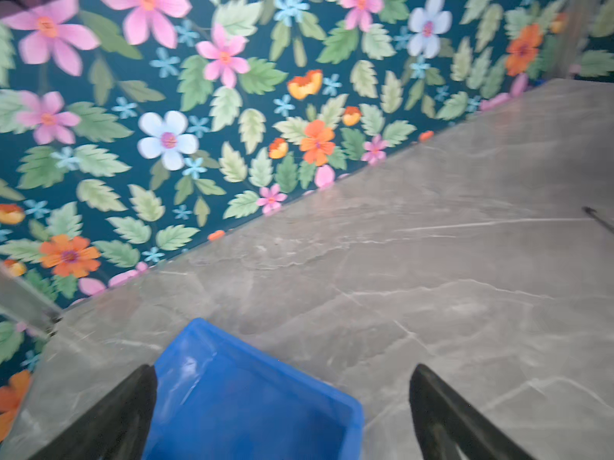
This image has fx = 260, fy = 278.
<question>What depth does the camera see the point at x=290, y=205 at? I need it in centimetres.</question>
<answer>51.6</answer>
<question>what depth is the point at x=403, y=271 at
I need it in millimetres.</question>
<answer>346</answer>
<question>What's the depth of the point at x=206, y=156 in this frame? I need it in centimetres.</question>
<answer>45.0</answer>
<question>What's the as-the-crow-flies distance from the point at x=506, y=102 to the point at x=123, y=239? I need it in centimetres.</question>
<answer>86.7</answer>
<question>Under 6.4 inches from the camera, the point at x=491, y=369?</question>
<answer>Nope</answer>
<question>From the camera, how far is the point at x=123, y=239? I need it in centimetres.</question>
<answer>45.3</answer>
